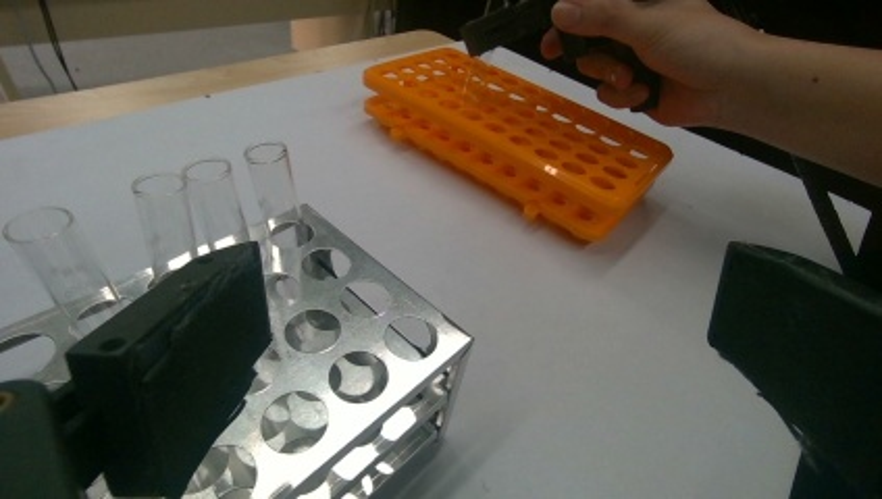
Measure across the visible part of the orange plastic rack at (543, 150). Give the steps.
Physical span ~ 24.0 cm
Edges: (365, 75), (638, 200)
Apparent span = sqrt((638 - 365)**2 + (200 - 75)**2) = 300 px
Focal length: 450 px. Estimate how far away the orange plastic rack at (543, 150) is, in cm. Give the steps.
Depth = focal length * physical span / apparent span = 450 * 24.0 / 300 = 36.0 cm
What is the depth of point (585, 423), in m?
0.227
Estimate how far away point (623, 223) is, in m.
0.360
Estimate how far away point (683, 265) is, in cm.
33.2
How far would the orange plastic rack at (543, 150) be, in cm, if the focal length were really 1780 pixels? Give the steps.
Depth = focal length * physical span / apparent span = 1780 * 24.0 / 300 = 142.4 cm
